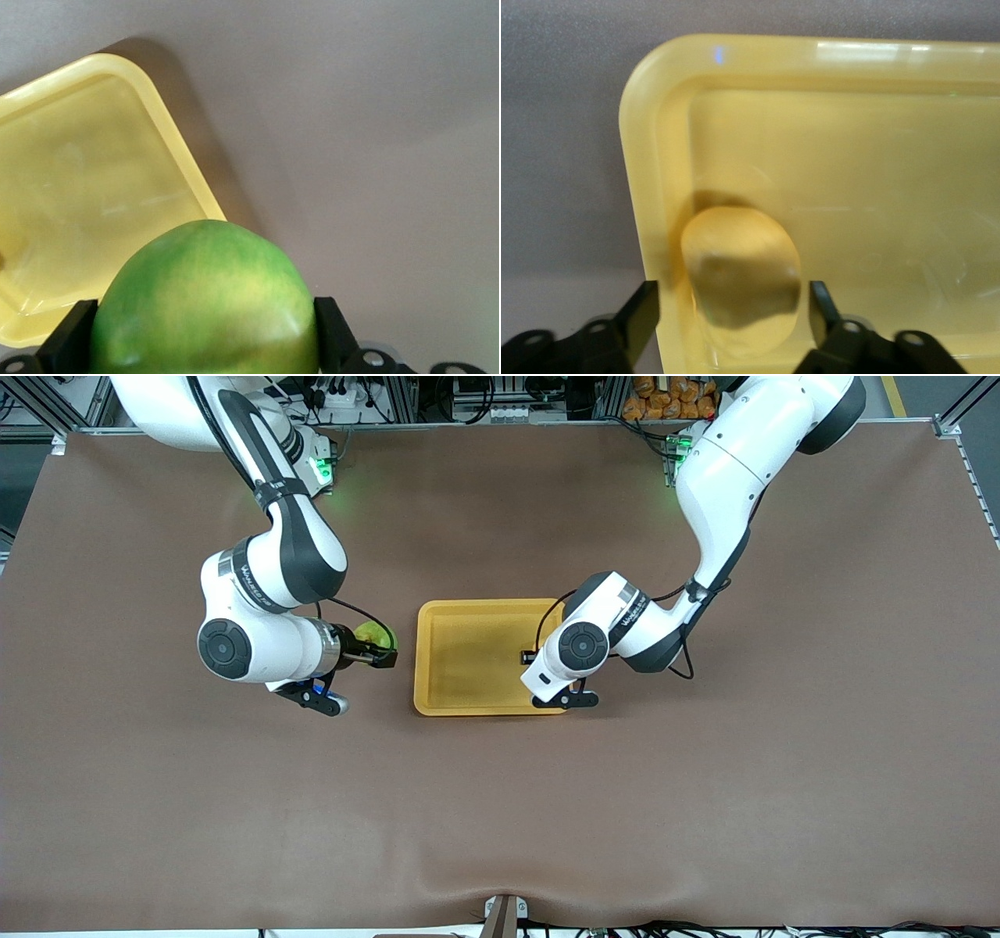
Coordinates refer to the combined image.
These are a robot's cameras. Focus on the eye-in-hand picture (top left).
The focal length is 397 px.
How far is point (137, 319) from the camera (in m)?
0.119
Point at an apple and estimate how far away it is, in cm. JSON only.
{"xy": [206, 317], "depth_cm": 11.8}
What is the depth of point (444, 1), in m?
0.266
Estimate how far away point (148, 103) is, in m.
0.285
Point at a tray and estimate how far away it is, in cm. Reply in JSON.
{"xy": [56, 175], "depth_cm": 35.9}
